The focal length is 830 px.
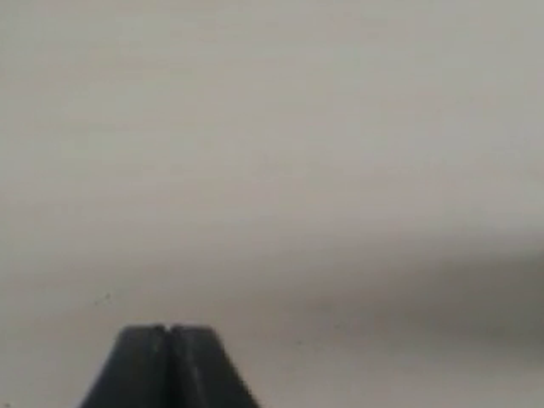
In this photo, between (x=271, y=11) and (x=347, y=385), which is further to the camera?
(x=271, y=11)

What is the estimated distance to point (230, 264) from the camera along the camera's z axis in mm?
403

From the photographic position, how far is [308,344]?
365 mm

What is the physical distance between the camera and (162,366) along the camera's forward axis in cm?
10.1

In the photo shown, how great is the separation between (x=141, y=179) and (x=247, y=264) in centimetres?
8.8

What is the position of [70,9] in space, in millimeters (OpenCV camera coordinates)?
(-154, -149, 624)

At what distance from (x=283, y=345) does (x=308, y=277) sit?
0.045m

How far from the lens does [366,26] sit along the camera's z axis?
24.39 inches

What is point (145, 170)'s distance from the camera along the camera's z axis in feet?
1.506

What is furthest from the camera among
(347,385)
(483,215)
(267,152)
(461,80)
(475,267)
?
(461,80)

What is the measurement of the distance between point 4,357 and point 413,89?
1.038ft

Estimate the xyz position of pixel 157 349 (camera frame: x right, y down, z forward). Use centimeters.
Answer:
(-1.5, 1.9, 10.7)

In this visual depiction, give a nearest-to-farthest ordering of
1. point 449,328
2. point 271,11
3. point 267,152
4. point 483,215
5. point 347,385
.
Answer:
point 347,385
point 449,328
point 483,215
point 267,152
point 271,11

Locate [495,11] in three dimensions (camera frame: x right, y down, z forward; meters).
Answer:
(0.165, -0.145, 0.650)

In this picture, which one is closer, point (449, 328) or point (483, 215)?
point (449, 328)

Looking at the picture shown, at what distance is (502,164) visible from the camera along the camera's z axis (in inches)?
19.07

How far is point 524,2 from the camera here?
0.663m

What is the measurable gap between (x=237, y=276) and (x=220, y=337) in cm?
4.0

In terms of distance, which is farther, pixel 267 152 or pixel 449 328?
pixel 267 152

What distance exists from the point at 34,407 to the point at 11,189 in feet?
0.491

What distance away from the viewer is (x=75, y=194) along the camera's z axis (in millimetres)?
439

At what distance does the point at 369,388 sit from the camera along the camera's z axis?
34.8 centimetres

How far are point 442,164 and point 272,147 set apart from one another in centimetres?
9.4
